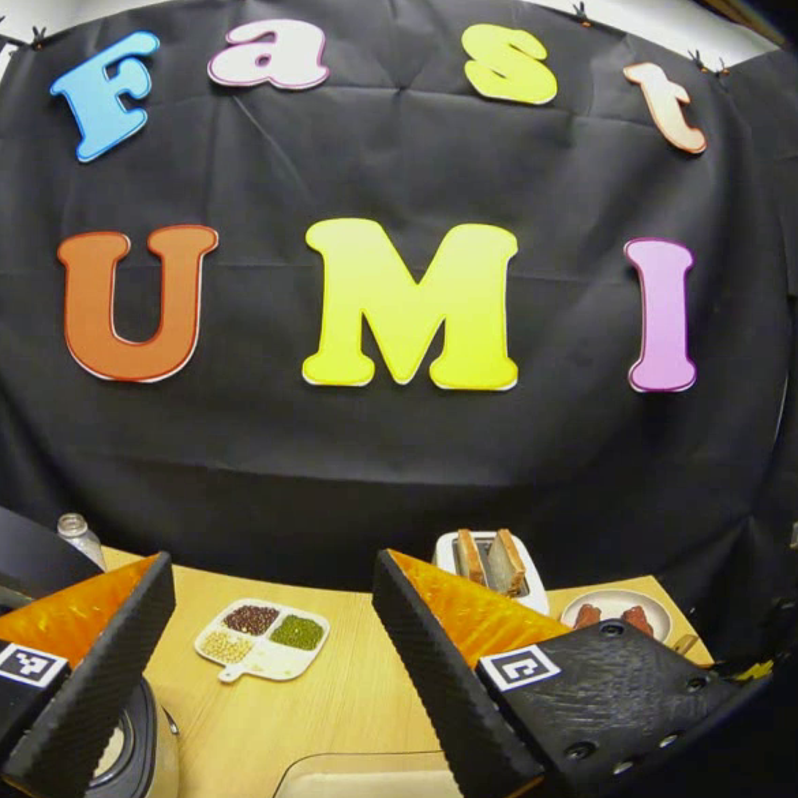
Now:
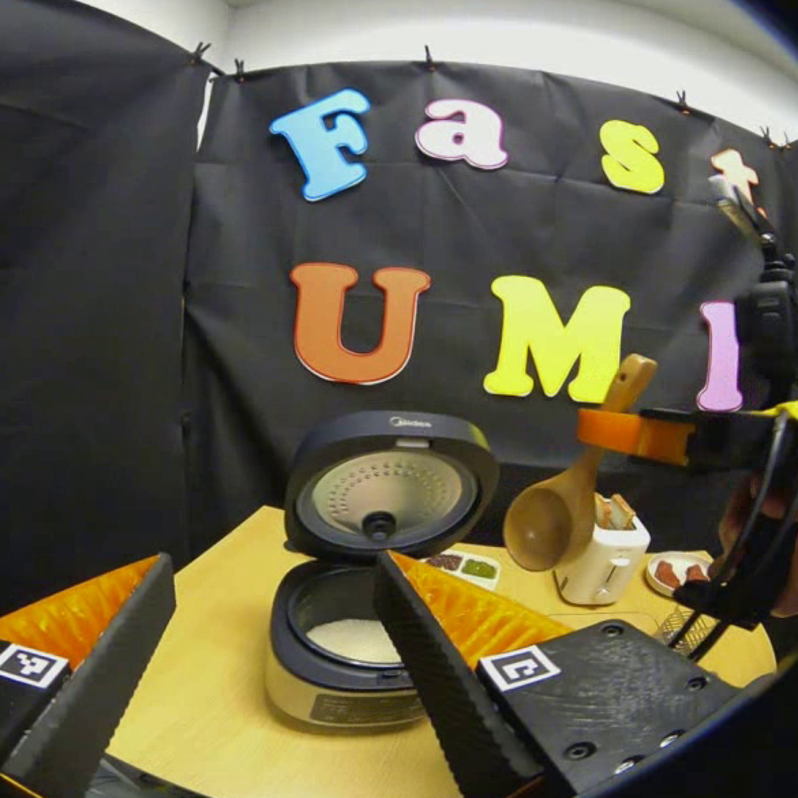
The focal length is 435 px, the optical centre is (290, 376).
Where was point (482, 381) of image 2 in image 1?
[299, 368]
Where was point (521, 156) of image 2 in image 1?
[348, 69]
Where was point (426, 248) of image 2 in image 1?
[215, 197]
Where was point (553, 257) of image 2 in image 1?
[395, 190]
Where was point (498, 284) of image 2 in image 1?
[315, 233]
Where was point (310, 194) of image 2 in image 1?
[83, 154]
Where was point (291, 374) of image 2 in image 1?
[67, 375]
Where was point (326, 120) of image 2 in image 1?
[110, 69]
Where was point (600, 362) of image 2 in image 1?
[476, 330]
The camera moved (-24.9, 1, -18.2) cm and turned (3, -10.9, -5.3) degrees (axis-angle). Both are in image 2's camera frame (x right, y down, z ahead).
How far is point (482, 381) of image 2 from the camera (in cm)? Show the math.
In image 1: (299, 368)
Lens distortion: too large to triangulate
Estimated depth ≈ 81.1 cm
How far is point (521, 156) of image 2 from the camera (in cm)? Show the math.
In image 1: (348, 69)
Lens distortion: too large to triangulate
Estimated depth ≈ 73.8 cm
